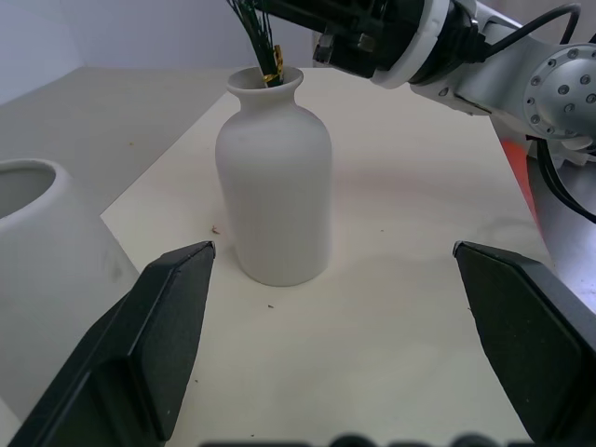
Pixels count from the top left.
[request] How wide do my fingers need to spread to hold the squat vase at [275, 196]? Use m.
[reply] 0.073m
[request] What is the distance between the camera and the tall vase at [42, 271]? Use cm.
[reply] 12.5cm
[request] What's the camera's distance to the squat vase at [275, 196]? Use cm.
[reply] 22.4cm
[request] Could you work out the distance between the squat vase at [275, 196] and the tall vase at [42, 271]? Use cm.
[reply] 12.8cm
